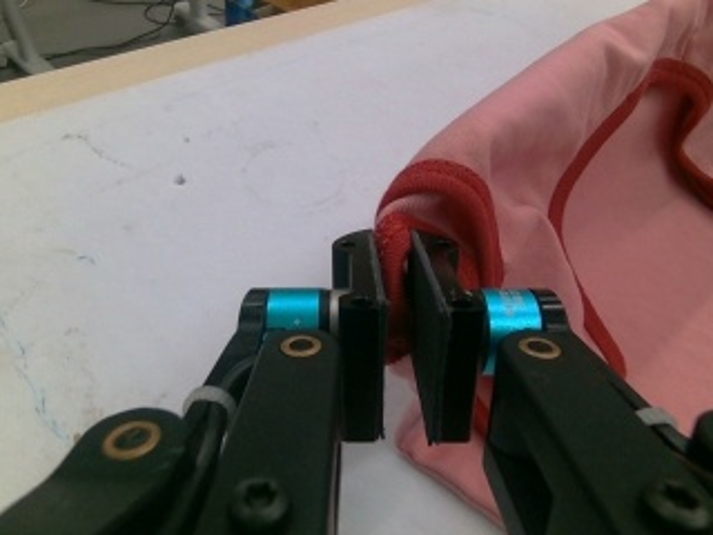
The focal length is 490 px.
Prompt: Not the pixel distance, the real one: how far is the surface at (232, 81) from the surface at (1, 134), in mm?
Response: roughly 127mm

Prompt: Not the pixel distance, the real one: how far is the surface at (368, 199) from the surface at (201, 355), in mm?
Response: roughly 110mm

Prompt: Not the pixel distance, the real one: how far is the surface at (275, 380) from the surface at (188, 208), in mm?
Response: roughly 172mm

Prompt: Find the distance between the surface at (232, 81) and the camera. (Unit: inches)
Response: The surface at (232, 81) sits about 11.6in away.

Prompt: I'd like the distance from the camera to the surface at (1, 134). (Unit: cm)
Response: It's 23.8cm away.

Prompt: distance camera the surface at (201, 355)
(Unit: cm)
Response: 17.0cm or so.

